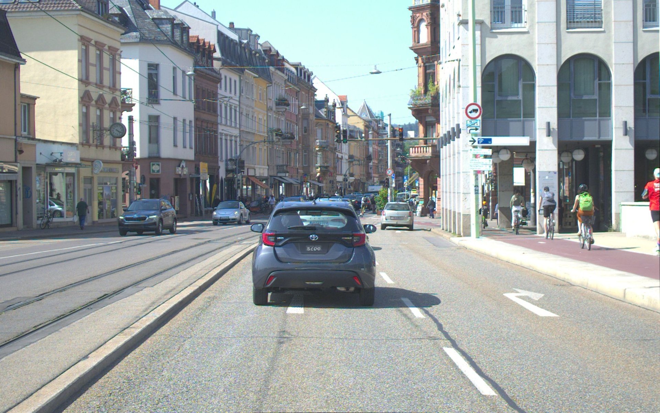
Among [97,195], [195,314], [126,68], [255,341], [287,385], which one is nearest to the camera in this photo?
[287,385]

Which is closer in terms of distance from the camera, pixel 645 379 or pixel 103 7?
pixel 645 379

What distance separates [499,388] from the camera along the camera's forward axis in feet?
31.5

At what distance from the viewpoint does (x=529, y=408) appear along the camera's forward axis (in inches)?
343

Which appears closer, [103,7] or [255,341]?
[255,341]

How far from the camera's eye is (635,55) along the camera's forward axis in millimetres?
44022

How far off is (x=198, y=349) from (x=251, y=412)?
3.69 metres

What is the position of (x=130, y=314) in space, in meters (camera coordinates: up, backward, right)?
(-1.38, -14.66, -2.45)

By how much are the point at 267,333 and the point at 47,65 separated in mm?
55936

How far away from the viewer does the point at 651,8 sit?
145ft

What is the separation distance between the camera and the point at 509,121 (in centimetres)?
4462

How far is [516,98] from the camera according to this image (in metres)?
44.6

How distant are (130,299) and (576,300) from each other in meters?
6.77

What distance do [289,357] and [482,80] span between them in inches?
1345

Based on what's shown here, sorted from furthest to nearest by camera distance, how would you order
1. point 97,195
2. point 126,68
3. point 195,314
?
point 126,68, point 97,195, point 195,314

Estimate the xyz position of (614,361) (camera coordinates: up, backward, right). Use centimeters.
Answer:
(-152, -1134, 276)

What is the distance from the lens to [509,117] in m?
44.5

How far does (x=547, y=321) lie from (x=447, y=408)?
21.2ft

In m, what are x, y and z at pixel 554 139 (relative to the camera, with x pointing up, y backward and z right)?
(2.33, -44.25, 8.52)

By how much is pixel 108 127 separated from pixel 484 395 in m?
62.0

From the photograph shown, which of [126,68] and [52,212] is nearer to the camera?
[52,212]

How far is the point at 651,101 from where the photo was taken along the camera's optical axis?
146 ft

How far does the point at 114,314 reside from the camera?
14.7 meters
